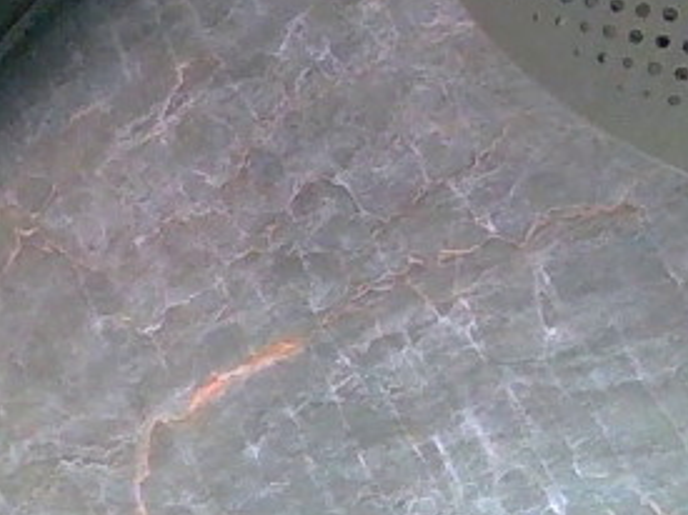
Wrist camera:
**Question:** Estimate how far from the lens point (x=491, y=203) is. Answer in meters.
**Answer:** About 0.265 m.

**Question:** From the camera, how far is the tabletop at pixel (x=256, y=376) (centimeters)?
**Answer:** About 31.6 cm.

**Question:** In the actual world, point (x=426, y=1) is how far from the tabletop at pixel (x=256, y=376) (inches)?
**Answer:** About 5.1 in.

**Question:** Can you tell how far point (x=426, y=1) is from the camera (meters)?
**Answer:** About 0.268 m.

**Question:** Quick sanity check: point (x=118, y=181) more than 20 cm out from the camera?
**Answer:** Yes.

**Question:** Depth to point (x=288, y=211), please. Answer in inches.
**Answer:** About 11.9 in.

